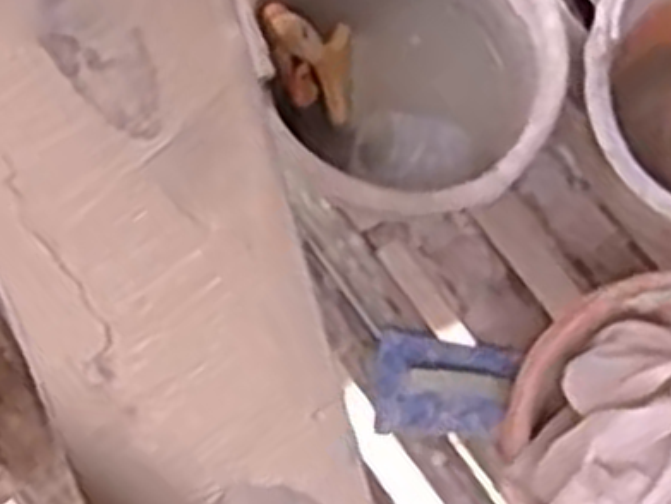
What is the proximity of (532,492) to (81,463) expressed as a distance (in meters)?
0.55

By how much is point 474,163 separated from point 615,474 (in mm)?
354

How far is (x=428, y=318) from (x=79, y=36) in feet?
2.82

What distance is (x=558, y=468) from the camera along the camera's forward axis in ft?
3.15

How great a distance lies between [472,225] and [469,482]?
0.24 meters

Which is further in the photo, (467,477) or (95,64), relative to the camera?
(467,477)

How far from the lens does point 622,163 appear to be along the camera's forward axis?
1089 mm

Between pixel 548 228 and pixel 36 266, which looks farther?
pixel 548 228

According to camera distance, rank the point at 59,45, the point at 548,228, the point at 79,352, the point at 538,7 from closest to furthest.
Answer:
the point at 59,45
the point at 79,352
the point at 538,7
the point at 548,228

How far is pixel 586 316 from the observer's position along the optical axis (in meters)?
1.03

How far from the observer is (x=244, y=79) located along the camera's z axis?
42.5 cm

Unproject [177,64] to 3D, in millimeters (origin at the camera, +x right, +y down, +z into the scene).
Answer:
(-50, -59, 416)

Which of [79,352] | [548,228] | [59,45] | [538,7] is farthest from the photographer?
[548,228]

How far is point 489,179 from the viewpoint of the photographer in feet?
3.48

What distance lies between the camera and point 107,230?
431 millimetres

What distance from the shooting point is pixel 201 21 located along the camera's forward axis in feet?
1.36

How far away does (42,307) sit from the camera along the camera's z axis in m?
0.43

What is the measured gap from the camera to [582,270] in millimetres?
1246

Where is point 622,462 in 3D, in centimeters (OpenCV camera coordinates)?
(19.0, 13.9, 89.1)

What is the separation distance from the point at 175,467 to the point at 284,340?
0.195 ft

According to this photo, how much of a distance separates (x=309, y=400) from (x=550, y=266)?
31.39 inches

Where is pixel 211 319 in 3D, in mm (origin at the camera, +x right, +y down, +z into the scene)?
(-42, 23, 454)

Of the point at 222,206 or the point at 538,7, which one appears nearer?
the point at 222,206
